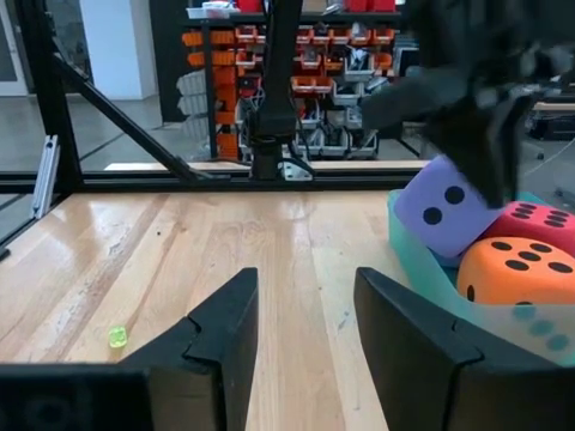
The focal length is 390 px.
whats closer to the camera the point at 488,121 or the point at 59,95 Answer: The point at 488,121.
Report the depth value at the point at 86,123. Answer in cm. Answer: 446.1cm.
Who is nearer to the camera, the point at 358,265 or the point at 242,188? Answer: The point at 358,265.
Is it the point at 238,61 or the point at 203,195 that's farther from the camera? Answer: The point at 238,61.
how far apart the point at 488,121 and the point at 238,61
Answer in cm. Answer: 247.2cm.
